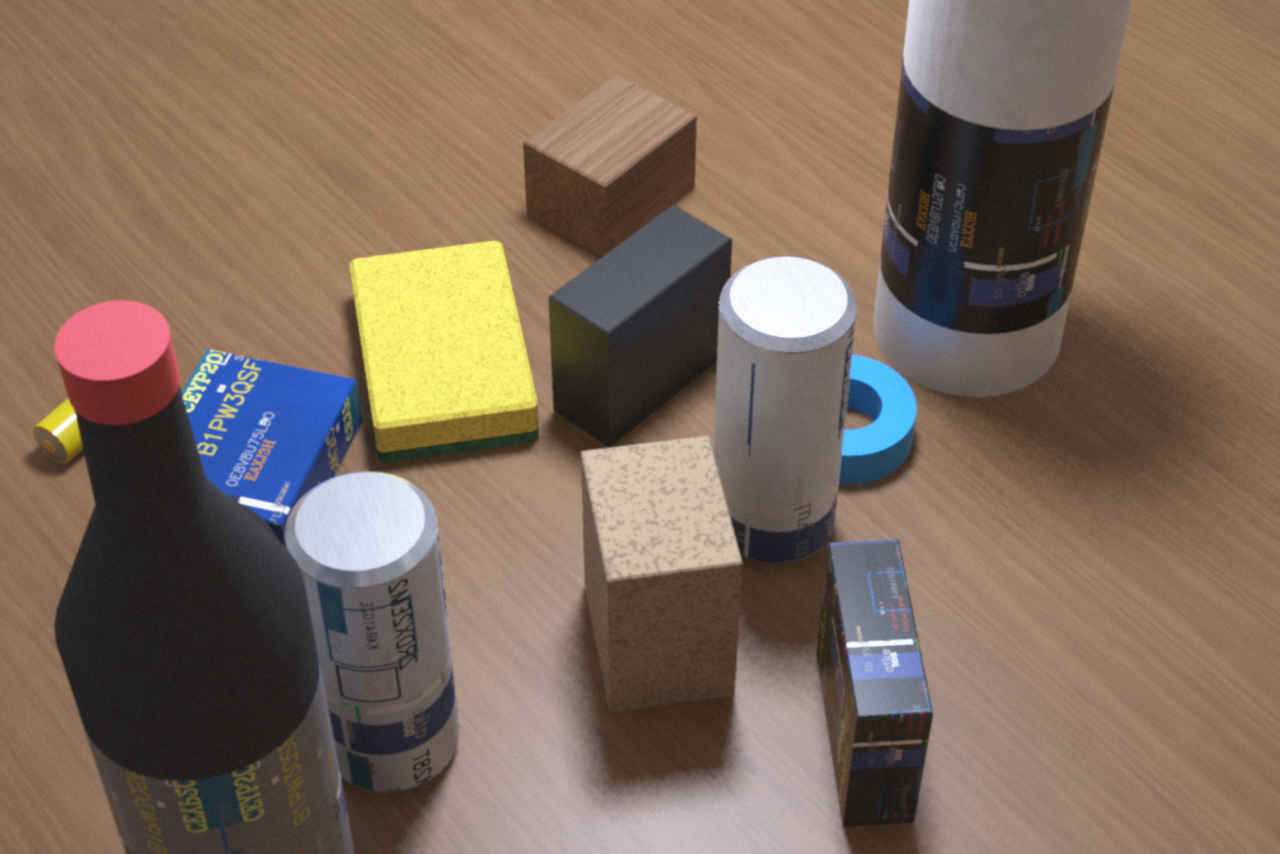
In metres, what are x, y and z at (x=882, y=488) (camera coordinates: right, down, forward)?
(0.106, 0.027, 0.922)

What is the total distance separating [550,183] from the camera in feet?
3.331

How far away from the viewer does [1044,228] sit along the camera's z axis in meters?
0.890

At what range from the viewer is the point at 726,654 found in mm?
824

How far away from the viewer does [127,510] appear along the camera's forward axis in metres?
0.583

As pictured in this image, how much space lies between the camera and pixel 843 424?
850 millimetres

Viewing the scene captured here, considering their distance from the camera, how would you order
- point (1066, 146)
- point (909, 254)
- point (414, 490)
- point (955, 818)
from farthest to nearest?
point (909, 254) > point (1066, 146) > point (955, 818) > point (414, 490)

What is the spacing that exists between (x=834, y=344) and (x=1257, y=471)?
0.794 feet

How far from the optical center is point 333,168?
3.509ft

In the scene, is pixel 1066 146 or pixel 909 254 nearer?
pixel 1066 146

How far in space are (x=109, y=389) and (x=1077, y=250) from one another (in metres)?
0.505

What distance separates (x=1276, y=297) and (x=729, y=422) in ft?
1.054

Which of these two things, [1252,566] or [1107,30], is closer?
[1107,30]

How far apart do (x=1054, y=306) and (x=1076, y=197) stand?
0.208 ft

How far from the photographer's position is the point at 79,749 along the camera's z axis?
2.715 ft

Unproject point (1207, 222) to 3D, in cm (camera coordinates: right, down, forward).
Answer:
(28.1, -10.1, 104.2)

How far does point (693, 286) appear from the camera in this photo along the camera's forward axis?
0.921 meters
